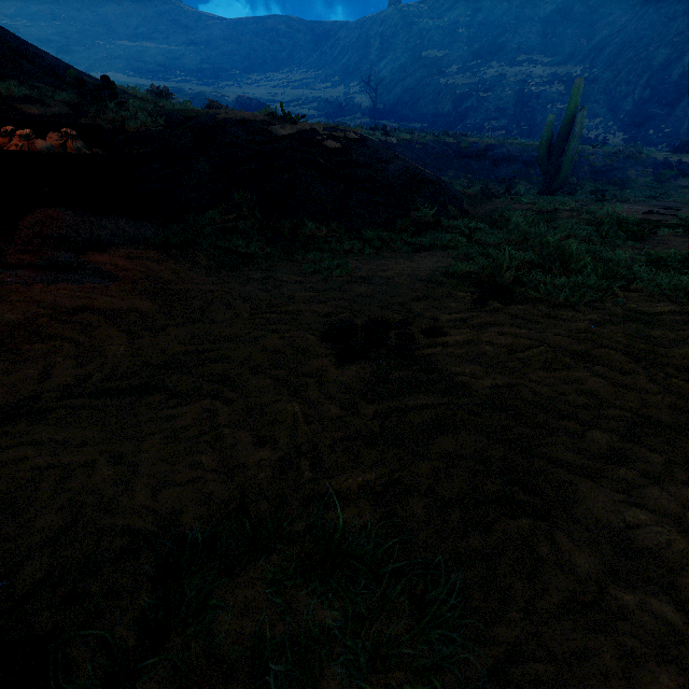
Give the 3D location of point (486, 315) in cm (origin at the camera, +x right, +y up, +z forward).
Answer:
(114, 23, 277)

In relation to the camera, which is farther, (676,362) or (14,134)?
(14,134)

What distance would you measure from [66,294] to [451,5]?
310 feet

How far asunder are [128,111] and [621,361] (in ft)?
29.1

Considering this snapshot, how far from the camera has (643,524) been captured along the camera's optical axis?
1.05 metres

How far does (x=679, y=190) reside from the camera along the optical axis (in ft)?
57.8

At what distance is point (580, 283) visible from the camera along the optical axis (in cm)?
323

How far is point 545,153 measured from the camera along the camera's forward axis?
14031mm

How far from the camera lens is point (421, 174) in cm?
872

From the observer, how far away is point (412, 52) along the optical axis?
191 ft

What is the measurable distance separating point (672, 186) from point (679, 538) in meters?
25.9

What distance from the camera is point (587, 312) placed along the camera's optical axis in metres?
2.80

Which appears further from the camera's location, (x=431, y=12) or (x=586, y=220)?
(x=431, y=12)

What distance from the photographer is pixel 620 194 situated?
15.6m

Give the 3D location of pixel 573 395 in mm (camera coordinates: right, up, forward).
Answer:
(1123, -251, 1691)

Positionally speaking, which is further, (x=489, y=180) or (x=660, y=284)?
(x=489, y=180)

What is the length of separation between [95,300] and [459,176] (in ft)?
67.5

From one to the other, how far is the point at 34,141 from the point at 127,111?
2.77 metres

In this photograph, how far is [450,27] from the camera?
60.7 m

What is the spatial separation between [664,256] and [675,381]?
12.6 ft

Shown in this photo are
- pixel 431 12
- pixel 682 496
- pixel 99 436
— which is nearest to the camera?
pixel 682 496

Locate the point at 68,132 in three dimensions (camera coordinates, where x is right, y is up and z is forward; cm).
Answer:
(-375, 288, 468)

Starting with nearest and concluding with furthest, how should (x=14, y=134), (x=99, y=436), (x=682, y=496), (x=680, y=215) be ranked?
(x=682, y=496) < (x=99, y=436) < (x=14, y=134) < (x=680, y=215)
